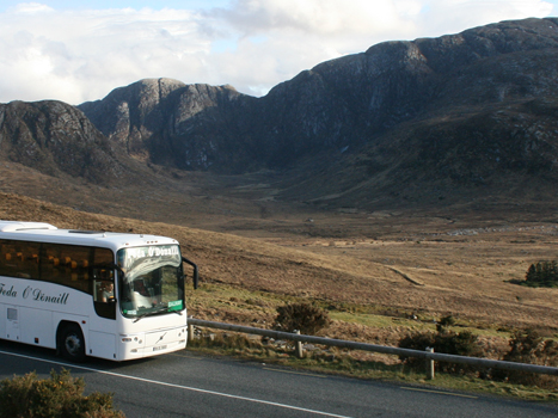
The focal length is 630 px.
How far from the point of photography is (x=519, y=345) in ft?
56.8

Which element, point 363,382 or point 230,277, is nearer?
point 363,382

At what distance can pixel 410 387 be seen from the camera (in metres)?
13.3

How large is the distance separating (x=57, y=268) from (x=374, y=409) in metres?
7.40

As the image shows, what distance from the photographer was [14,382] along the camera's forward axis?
8.34 metres

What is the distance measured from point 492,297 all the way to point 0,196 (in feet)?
141

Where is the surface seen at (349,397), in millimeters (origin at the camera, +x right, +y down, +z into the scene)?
(1355, 3677, 12409)

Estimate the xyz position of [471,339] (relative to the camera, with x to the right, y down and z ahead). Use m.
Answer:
(4.74, 3.25, 16.01)

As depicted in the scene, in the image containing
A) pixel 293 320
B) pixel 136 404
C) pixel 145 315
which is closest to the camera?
pixel 136 404

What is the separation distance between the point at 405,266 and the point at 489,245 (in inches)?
838

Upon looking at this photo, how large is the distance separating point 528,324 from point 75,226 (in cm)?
3388

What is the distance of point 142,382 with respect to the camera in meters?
12.7

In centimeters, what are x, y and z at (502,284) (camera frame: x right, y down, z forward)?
(1552, 531, 4529)

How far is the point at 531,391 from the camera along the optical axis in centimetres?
1339

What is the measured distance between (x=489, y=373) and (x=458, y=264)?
143 ft

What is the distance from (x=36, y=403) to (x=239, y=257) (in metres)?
37.0

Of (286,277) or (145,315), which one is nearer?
(145,315)

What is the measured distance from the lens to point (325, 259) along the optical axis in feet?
165

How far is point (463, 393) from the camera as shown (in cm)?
1302

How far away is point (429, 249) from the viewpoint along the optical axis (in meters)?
68.3

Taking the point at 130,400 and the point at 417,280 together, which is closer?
the point at 130,400

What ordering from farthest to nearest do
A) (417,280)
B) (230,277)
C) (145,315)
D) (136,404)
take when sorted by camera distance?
(417,280), (230,277), (145,315), (136,404)

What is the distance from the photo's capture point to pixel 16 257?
14296mm
